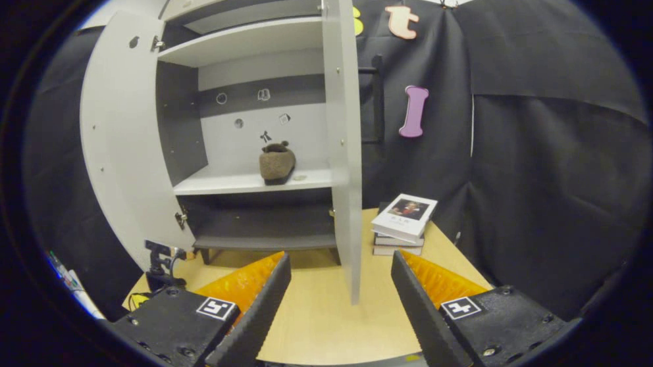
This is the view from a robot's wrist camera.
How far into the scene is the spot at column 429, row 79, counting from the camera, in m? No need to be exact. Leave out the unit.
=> 0.87
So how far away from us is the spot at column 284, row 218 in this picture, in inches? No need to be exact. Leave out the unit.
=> 27
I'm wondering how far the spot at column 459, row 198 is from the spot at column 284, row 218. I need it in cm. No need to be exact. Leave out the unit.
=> 103
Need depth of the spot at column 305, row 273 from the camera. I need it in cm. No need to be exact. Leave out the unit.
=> 59
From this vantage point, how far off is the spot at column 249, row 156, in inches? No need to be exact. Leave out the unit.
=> 30
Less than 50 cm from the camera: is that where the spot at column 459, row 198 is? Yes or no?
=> no
